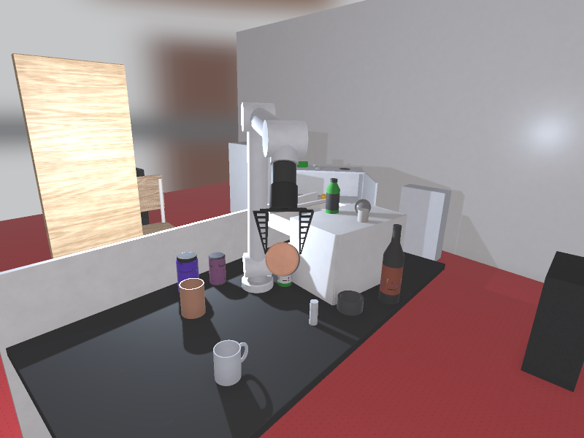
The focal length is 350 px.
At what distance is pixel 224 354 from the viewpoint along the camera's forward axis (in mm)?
968

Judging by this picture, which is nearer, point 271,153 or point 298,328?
point 271,153

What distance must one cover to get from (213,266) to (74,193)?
1096 millimetres

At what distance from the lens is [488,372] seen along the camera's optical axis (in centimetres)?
196.4

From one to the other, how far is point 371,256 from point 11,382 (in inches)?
50.36

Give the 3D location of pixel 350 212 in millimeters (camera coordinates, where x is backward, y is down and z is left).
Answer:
(-1493, -26, -249)

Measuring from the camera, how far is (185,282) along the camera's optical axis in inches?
48.50

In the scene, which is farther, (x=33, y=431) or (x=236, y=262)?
(x=236, y=262)

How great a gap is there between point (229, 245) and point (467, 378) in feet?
4.831

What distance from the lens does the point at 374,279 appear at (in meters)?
1.441

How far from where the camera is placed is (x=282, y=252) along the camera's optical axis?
882 mm

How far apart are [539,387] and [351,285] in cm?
135.5

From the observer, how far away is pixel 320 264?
4.319 feet

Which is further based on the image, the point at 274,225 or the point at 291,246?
the point at 274,225

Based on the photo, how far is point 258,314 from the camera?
123.6 cm

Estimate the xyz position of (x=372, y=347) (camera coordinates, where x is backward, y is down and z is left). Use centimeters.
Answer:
(-214.3, 78.2, -49.0)

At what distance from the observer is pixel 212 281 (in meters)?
1.424
